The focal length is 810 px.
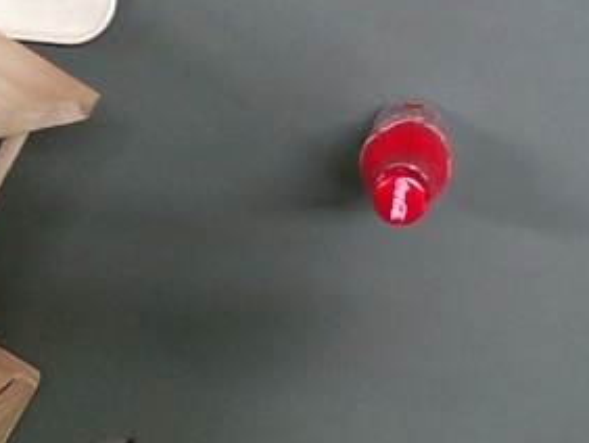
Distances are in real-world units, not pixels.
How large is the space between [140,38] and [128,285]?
186 millimetres

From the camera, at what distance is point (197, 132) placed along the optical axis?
594 millimetres

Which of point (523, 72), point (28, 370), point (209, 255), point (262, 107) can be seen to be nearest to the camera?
point (523, 72)

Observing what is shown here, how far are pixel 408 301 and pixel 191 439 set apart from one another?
0.209 metres

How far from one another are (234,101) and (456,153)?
16.2 centimetres

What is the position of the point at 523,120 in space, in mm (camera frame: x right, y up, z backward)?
(162, 72, -553)

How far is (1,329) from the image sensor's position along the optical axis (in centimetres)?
66.4

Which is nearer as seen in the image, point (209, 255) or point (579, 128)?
point (579, 128)

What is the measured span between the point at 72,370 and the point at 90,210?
133mm

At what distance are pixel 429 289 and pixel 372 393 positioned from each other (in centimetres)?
9.7

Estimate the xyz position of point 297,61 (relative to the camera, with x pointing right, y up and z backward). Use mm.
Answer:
(3, 113, -568)

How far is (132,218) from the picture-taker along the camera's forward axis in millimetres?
621

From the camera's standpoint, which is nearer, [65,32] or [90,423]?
[65,32]

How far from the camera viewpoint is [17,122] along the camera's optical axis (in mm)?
356

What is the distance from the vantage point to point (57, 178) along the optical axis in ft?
2.040

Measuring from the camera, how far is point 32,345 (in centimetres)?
66.4

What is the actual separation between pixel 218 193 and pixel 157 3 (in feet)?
0.462

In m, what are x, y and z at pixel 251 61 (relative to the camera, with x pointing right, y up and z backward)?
(-0.029, 0.113, -0.573)

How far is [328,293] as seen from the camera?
61.3 centimetres

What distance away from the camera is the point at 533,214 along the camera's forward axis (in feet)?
1.871

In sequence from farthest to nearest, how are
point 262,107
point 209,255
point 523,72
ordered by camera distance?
point 209,255
point 262,107
point 523,72

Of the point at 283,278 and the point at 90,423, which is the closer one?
the point at 283,278

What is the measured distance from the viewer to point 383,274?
23.68 inches
